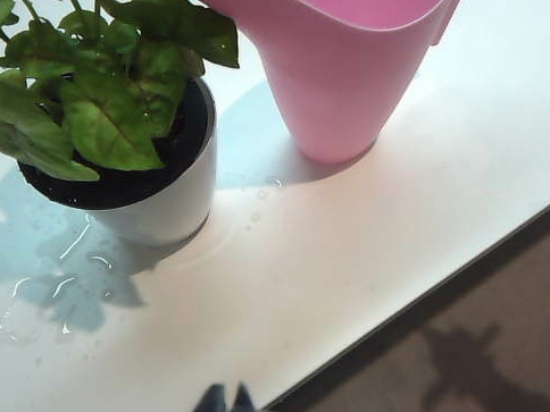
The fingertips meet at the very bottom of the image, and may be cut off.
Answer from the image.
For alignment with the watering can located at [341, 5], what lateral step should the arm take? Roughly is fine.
Right by 0.05 m.
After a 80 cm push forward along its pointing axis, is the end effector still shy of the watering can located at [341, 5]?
Nope.
